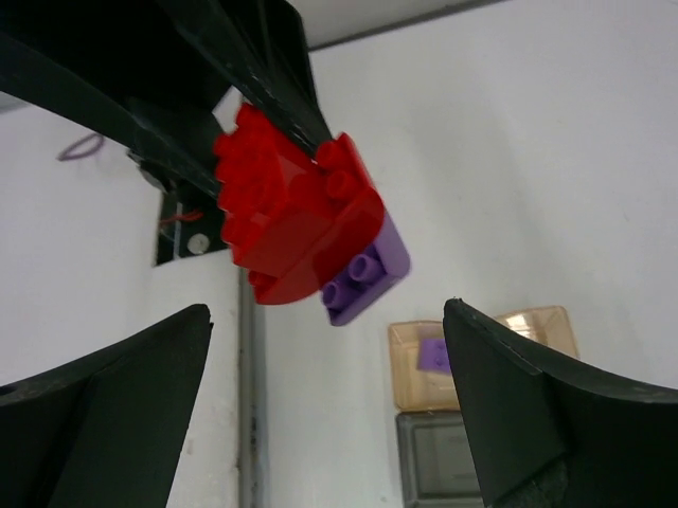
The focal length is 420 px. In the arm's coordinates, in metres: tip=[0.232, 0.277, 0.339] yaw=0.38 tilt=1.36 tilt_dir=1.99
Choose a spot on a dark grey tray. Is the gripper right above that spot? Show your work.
Dark grey tray: pixel (436, 463)
Going straight down, the gripper lands at: (326, 311)
Gap right in the image ≈ 0.034 m
Gap up in the image ≈ -0.044 m
Image right, in the arm's axes = (cos(yaw), sin(yaw)) = (cos(0.38), sin(0.38)) = (0.929, 0.371)
Image up, in the arm's axes = (-sin(yaw), cos(yaw)) = (-0.371, 0.929)
Move = gap right × image right + gap up × image up = 0.034 × (0.929, 0.371) + (-0.044) × (-0.371, 0.929) = (0.048, -0.028) m
New position = tip + move = (0.232, 0.277) + (0.048, -0.028) = (0.280, 0.249) m
Length of the move = √(0.048² + (-0.028)²) = 0.056 m
Lined up (within 0.02 m)? 0.056 ≥ 0.02, so no
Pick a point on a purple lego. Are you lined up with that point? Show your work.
Purple lego: pixel (371, 274)
Going straight down, the gripper lands at: (326, 311)
Gap right in the image ≈ 0.017 m
Gap up in the image ≈ 0.008 m
Image right, in the arm's axes = (cos(yaw), sin(yaw)) = (cos(0.38), sin(0.38)) = (0.929, 0.371)
Image up, in the arm's axes = (-sin(yaw), cos(yaw)) = (-0.371, 0.929)
Move = gap right × image right + gap up × image up = 0.017 × (0.929, 0.371) + 0.008 × (-0.371, 0.929) = (0.013, 0.014) m
New position = tip + move = (0.232, 0.277) + (0.013, 0.014) = (0.245, 0.291) m
Length of the move = √(0.013² + 0.014²) = 0.019 m
Lined up (within 0.02 m)? 0.019 < 0.02, so yes
